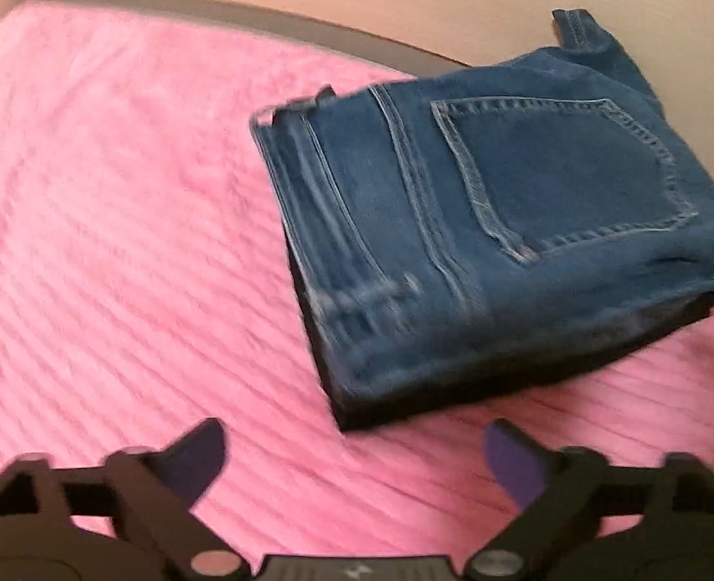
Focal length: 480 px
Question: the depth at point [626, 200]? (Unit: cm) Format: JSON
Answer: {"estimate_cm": 29.8}

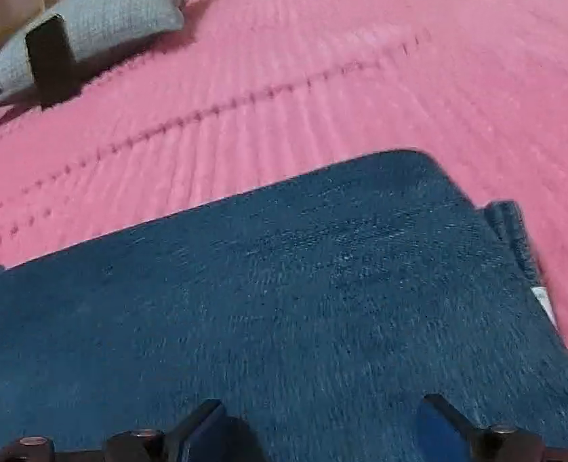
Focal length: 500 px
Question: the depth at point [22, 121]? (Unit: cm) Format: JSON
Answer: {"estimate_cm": 71.8}

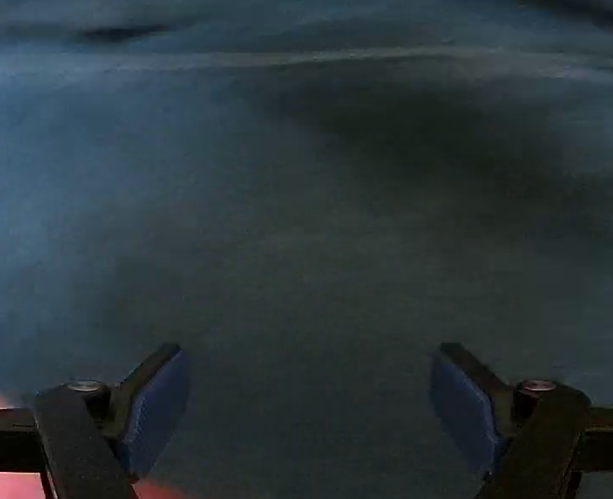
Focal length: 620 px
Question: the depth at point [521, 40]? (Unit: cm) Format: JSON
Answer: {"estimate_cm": 25.8}

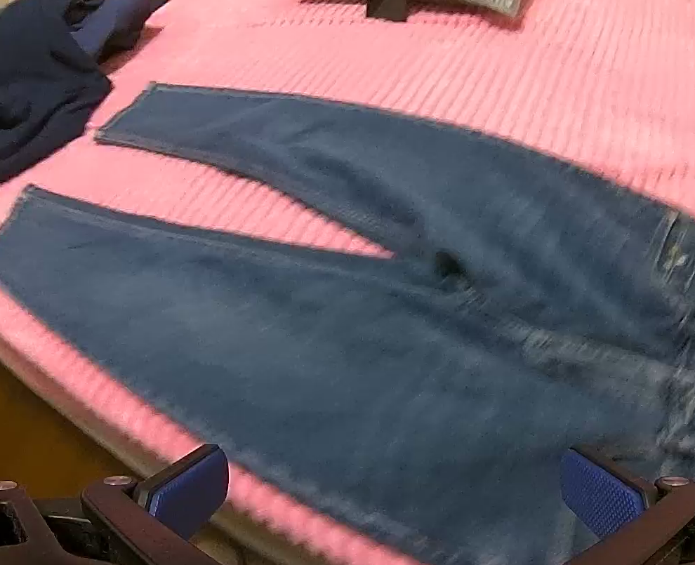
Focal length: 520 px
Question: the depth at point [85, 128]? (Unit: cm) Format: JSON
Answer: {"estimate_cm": 76.8}

